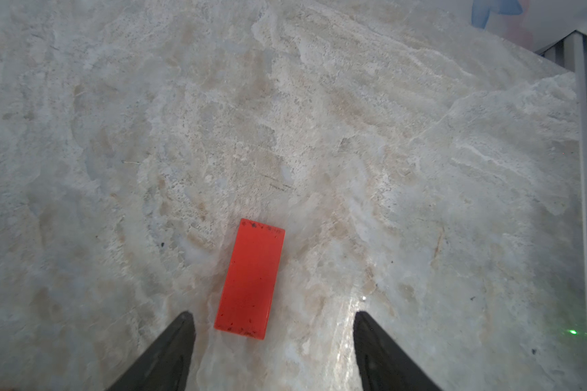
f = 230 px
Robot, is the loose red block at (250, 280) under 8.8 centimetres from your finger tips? yes
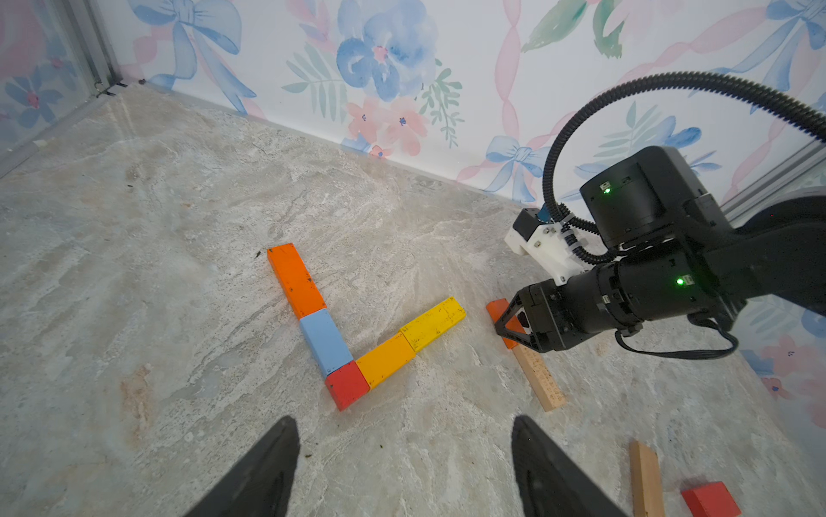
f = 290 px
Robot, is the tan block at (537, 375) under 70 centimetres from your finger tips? yes
